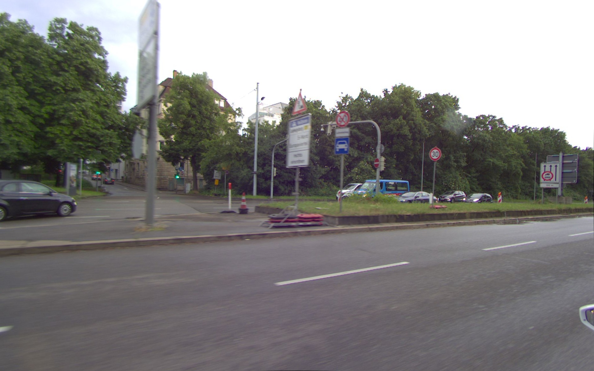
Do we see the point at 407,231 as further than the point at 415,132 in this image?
No

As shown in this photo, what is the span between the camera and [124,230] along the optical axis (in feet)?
25.1

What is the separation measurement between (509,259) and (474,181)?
5336 centimetres

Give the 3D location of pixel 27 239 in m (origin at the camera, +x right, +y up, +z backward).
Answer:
(-5.59, -1.02, -6.25)

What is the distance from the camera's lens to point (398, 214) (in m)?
12.3

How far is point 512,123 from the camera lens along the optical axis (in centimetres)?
6668

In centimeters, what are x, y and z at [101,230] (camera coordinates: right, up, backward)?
(-496, -102, -764)

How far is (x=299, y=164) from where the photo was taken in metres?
9.88

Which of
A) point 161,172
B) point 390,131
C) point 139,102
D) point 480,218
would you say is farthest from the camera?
point 161,172

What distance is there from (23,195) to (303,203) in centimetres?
1093

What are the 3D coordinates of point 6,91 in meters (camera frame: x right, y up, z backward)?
(-26.38, 8.34, -27.43)

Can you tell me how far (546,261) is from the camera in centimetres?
647

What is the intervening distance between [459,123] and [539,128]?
33.0 meters

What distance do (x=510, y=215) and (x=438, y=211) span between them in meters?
6.24

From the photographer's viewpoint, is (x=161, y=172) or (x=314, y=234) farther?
(x=161, y=172)

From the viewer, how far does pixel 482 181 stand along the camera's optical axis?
183 feet

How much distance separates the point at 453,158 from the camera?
51.3m

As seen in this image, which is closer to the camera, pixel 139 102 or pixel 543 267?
pixel 543 267

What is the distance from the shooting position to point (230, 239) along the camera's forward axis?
25.3ft

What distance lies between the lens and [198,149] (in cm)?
4234

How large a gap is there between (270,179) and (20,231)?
2678cm

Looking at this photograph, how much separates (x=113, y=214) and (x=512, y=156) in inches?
2876

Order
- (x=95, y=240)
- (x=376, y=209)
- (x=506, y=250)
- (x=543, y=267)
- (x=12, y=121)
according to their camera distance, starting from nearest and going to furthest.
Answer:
(x=543, y=267) < (x=95, y=240) < (x=506, y=250) < (x=376, y=209) < (x=12, y=121)
